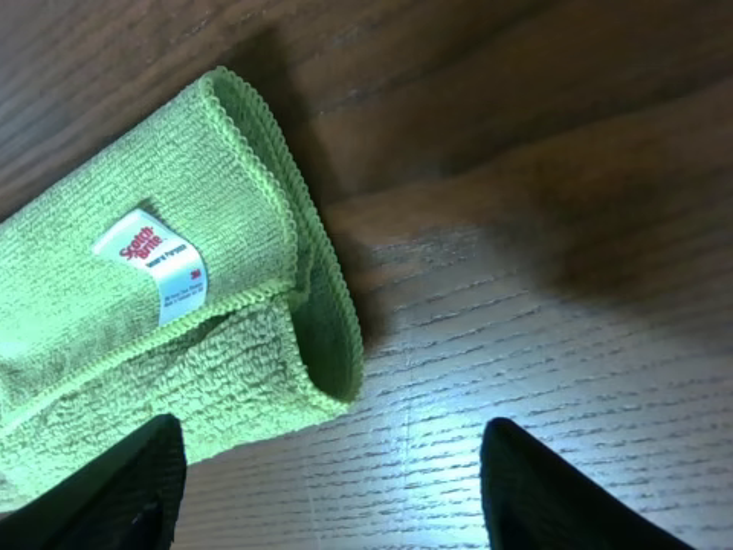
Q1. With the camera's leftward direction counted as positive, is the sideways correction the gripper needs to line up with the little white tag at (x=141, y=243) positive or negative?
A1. Positive.

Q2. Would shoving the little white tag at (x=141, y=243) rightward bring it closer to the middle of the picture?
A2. Yes.

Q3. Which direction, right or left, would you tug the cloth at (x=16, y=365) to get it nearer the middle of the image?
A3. Right.

